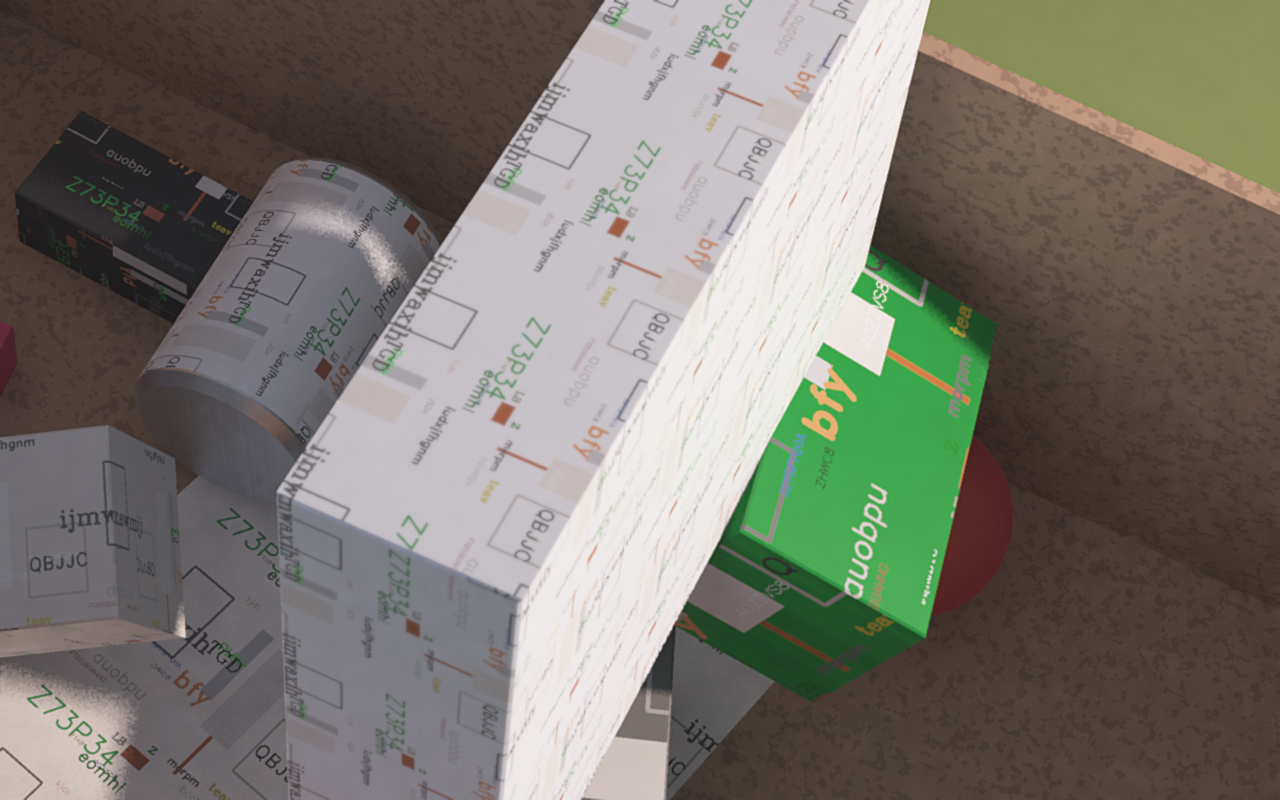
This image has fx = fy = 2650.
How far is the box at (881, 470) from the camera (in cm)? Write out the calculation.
Real span ≈ 14.4 cm
Opposite edges: (774, 680), (966, 305)
Apparent span = √((966 - 774)² + (680 - 305)²) = 421 px
Distance = focal length · real span / apparent span = 2650 · 14.4 / 421 = 90.6 cm
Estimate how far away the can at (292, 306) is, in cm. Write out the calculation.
Real span ≈ 12.7 cm
Opposite edges: (188, 468), (377, 176)
Apparent span = √((377 - 188)² + (468 - 176)²) = 348 px
Distance = focal length · real span / apparent span = 2650 · 12.7 / 348 = 96.7 cm
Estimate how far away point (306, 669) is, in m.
0.637
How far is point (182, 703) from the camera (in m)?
0.938
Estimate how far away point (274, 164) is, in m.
1.052
